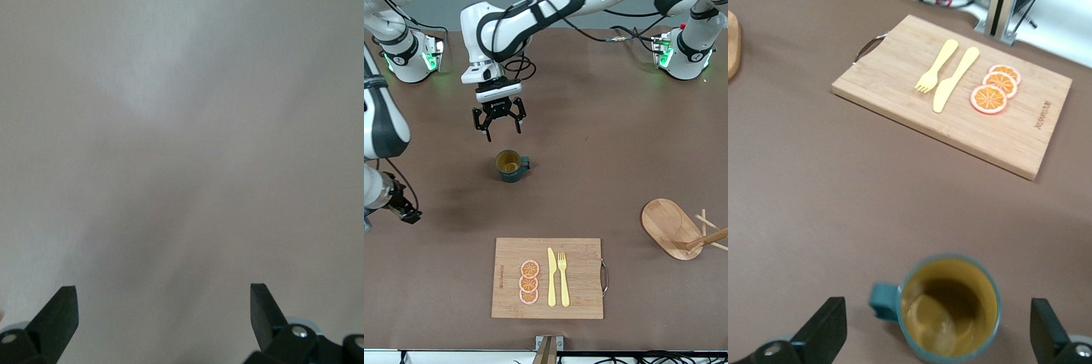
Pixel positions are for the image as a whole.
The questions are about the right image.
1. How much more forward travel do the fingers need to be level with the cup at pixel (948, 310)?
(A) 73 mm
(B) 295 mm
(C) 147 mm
C
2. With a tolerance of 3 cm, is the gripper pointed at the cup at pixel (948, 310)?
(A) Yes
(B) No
B
